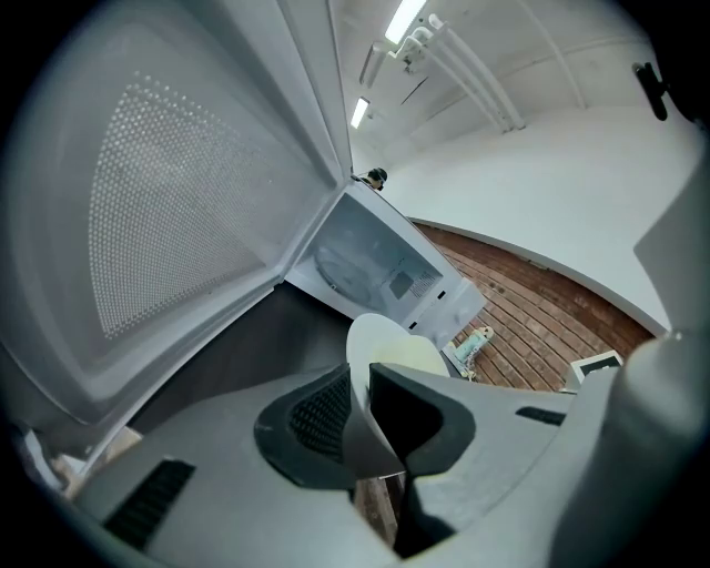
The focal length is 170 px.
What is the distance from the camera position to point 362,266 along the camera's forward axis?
608mm

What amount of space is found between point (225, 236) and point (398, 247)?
550 millimetres

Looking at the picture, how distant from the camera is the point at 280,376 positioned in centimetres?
17.4

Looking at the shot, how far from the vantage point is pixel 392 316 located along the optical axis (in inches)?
17.70

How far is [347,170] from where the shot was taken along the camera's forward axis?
21.3cm

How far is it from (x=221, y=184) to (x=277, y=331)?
207 mm

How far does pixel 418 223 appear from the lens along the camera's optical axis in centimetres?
183.2

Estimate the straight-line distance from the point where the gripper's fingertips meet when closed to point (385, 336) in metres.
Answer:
0.047

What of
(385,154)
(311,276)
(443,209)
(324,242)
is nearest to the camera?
(311,276)

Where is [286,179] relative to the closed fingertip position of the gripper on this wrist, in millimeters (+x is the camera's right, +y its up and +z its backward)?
(-65, 137, -9)

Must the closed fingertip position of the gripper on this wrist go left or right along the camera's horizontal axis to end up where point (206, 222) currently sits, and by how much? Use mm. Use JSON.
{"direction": "left", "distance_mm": 93}

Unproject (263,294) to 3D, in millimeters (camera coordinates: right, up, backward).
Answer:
(-149, -21, -249)

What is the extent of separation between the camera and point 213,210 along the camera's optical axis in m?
0.073

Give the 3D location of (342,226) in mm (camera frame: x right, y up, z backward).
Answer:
(-46, 184, -545)

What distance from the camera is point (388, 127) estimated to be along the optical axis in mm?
2787

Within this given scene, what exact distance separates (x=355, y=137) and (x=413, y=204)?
347.6 centimetres

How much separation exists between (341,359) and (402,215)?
11.12 inches

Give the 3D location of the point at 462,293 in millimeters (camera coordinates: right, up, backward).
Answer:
(242, -27, -345)

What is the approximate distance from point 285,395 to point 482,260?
1284 mm

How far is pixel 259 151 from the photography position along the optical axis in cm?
7.1

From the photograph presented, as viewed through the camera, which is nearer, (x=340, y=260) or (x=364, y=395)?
(x=364, y=395)

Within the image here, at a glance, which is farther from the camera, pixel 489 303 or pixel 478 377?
pixel 489 303

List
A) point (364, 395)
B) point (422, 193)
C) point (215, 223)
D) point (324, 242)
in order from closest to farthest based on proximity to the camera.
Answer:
point (215, 223), point (364, 395), point (324, 242), point (422, 193)

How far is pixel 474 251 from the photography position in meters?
1.059

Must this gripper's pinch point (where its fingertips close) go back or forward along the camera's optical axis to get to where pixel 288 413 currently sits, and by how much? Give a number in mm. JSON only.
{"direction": "back", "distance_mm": 60}

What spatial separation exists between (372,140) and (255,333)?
5175 millimetres

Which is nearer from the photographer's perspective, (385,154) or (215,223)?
(215,223)
